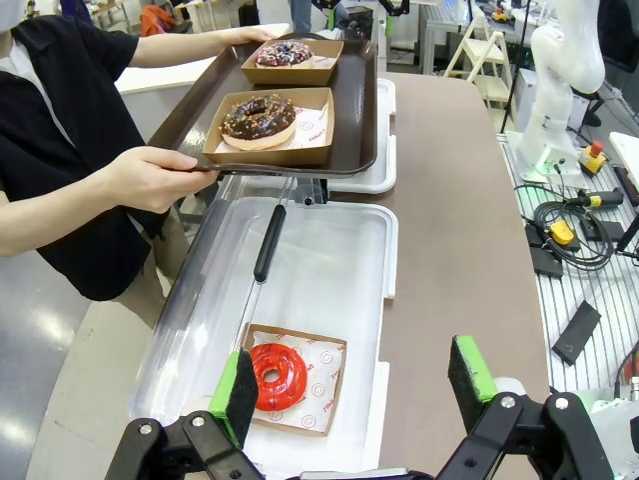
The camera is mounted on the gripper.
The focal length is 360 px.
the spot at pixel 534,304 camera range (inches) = 19.8
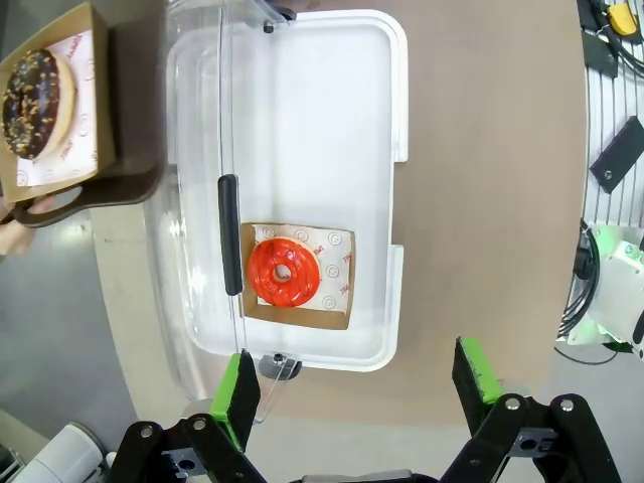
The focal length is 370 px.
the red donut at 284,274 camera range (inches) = 18.4
